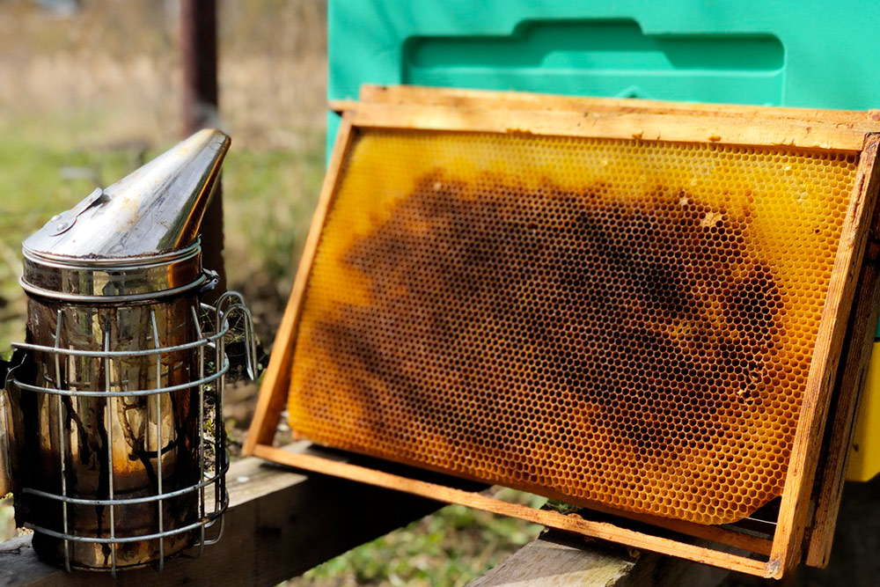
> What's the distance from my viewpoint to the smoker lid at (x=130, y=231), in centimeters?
approx. 79.4 cm
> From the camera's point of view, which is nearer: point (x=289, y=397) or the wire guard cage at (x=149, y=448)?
the wire guard cage at (x=149, y=448)
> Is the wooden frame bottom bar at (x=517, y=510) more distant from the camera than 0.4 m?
yep
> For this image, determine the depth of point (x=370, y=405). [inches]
approx. 38.8 in
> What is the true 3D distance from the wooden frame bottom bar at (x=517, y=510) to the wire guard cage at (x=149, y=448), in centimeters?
approx. 25.7 cm
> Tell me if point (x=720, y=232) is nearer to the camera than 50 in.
yep
